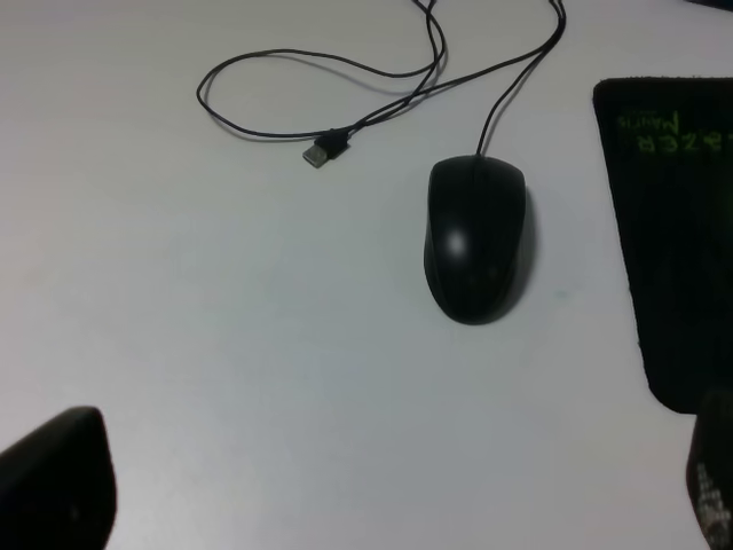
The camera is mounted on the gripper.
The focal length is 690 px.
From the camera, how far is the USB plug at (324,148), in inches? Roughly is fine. 18 in
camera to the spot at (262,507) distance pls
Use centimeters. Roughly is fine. 34 cm
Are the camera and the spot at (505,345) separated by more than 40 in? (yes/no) no
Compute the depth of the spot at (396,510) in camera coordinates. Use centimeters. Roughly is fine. 34 cm
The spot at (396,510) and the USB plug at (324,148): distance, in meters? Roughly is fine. 0.24 m
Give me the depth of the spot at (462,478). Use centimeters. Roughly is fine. 35 cm
